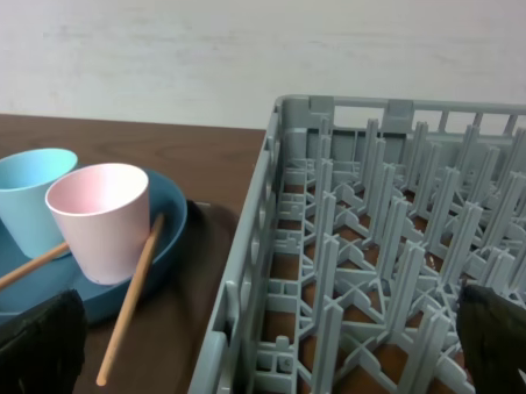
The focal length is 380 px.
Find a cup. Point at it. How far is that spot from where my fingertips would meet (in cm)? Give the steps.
Where the fingertips would meet: at (262, 321), depth ≈ 9.5 cm
Cup: at (97, 198), depth ≈ 32.7 cm
Forward = object depth - fingertip depth = 32.7 - 9.5 = 23.2 cm
Right of the fingertips ≈ -14.4 cm
Down from the fingertips ≈ -2.2 cm
Distance = sqrt(forward^2 + right^2 + down^2) = sqrt(23.2^2 + (-14.4)^2 + (-2.2)^2) = 27.4 cm
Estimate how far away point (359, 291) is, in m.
0.292
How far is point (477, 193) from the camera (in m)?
0.423
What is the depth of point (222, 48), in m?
0.570
